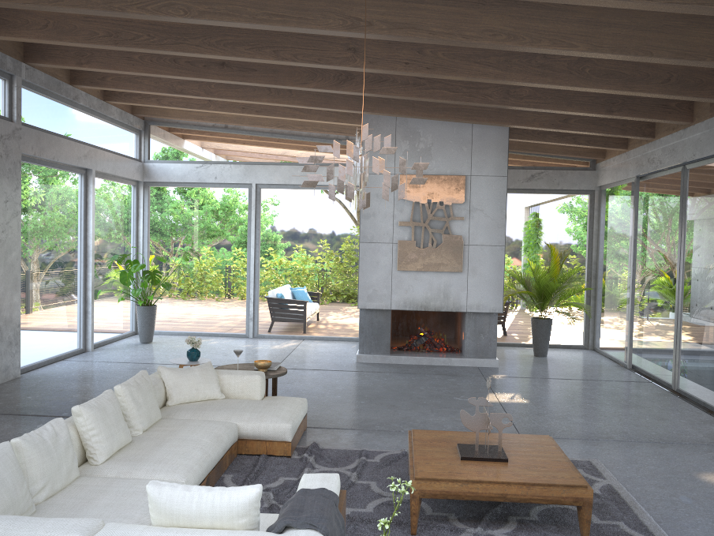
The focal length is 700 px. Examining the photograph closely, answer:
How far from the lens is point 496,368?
32.2ft

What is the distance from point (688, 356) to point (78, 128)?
8564mm

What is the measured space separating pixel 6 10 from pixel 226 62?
230 centimetres

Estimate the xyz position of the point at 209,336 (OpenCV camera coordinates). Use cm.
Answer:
(-258, 120, 1220)

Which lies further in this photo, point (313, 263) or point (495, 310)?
point (313, 263)

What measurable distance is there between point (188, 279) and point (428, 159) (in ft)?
16.3

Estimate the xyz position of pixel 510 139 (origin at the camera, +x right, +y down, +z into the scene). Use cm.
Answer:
(224, -188, 1024)

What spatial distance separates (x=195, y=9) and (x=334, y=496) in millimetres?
4257

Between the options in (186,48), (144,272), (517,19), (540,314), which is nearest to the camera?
(517,19)

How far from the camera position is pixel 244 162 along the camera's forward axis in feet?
39.7

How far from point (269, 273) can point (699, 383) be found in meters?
6.99

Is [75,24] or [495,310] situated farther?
[495,310]

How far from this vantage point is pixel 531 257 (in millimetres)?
11903

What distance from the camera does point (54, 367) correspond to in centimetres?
901

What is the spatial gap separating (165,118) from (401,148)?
15.5ft

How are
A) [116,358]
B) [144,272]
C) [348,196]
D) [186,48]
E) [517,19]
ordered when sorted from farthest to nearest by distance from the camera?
[144,272] > [116,358] > [186,48] > [517,19] > [348,196]

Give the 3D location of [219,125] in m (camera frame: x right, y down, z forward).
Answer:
(-2.39, -2.48, 12.16)

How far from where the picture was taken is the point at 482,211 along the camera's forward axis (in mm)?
9798

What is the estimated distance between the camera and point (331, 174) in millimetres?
4396

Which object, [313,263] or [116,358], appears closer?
[116,358]

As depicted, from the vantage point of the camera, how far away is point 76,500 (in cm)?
370

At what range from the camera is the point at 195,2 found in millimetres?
5791

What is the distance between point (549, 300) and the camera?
1095cm
